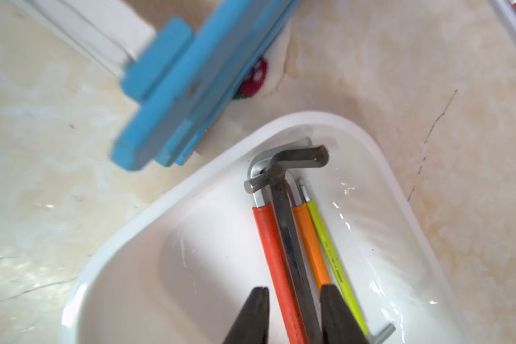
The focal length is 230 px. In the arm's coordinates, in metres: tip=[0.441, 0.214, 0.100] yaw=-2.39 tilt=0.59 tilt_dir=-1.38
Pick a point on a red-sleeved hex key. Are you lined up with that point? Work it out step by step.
Red-sleeved hex key: at (276, 252)
Spot straight below the gripper: (257, 249)
Error right in the picture ≈ 0.013 m
Error up in the picture ≈ 0.000 m
Picture right, in the arm's axes = (cos(yaw), sin(yaw)) = (cos(-2.39), sin(-2.39)) = (-0.731, -0.683)
Picture up, in the arm's axes = (-sin(yaw), cos(yaw)) = (0.683, -0.731)
Move = error right × picture right + error up × picture up = 0.013 × (-0.731, -0.683) + 0.000 × (0.683, -0.731) = (-0.010, -0.009) m
Target = tip + move = (0.441, 0.214) + (-0.010, -0.009) = (0.431, 0.205) m
Length of the move = √((-0.010)² + (-0.009)²) = 0.013 m
Lined up (within 0.02 m)? 0.013 < 0.02, so yes
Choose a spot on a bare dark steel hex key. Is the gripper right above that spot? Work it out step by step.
Bare dark steel hex key: at (294, 242)
Spot straight below the gripper: (257, 249)
Error right in the picture ≈ 0.022 m
Error up in the picture ≈ 0.008 m
Picture right, in the arm's axes = (cos(yaw), sin(yaw)) = (cos(-2.39), sin(-2.39)) = (-0.731, -0.683)
Picture up, in the arm's axes = (-sin(yaw), cos(yaw)) = (0.683, -0.731)
Move = error right × picture right + error up × picture up = 0.022 × (-0.731, -0.683) + 0.008 × (0.683, -0.731) = (-0.011, -0.021) m
Target = tip + move = (0.441, 0.214) + (-0.011, -0.021) = (0.430, 0.193) m
Length of the move = √((-0.011)² + (-0.021)²) = 0.024 m
Lined up (within 0.02 m)? 0.024 ≥ 0.02, so no
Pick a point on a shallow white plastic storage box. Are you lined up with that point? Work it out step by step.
Shallow white plastic storage box: at (316, 119)
Spot straight below the gripper: (257, 249)
Error right in the picture ≈ 0.017 m
Error up in the picture ≈ 0.076 m
Picture right, in the arm's axes = (cos(yaw), sin(yaw)) = (cos(-2.39), sin(-2.39)) = (-0.731, -0.683)
Picture up, in the arm's axes = (-sin(yaw), cos(yaw)) = (0.683, -0.731)
Move = error right × picture right + error up × picture up = 0.017 × (-0.731, -0.683) + 0.076 × (0.683, -0.731) = (0.039, -0.067) m
Target = tip + move = (0.441, 0.214) + (0.039, -0.067) = (0.480, 0.147) m
Length of the move = √(0.039² + (-0.067)²) = 0.078 m
Lined up (within 0.02 m)? 0.078 ≥ 0.02, so no
